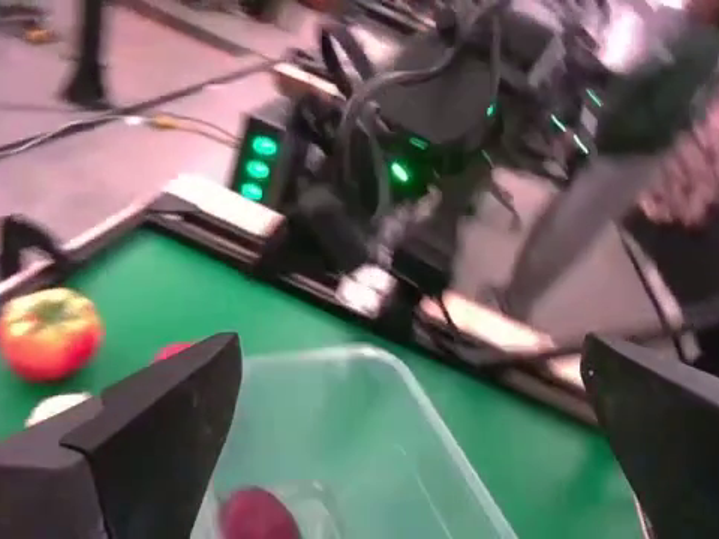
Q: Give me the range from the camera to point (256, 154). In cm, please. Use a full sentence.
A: The camera is separated from point (256, 154) by 218.6 centimetres.
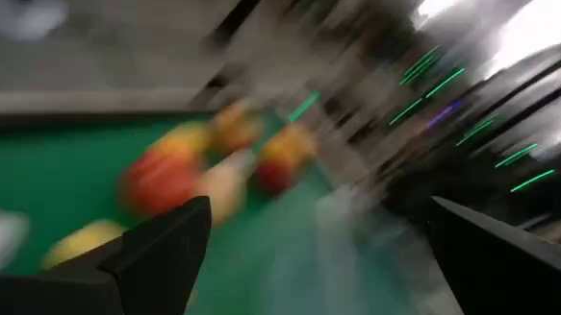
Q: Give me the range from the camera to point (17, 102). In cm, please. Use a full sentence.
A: The camera is separated from point (17, 102) by 31.8 centimetres.
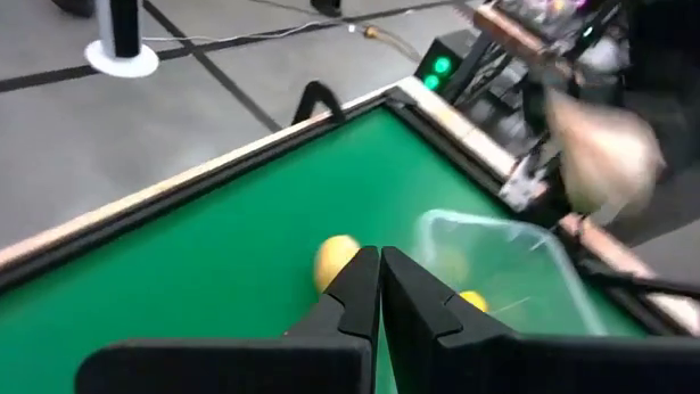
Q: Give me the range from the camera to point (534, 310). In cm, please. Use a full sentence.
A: The camera is separated from point (534, 310) by 42.5 centimetres.
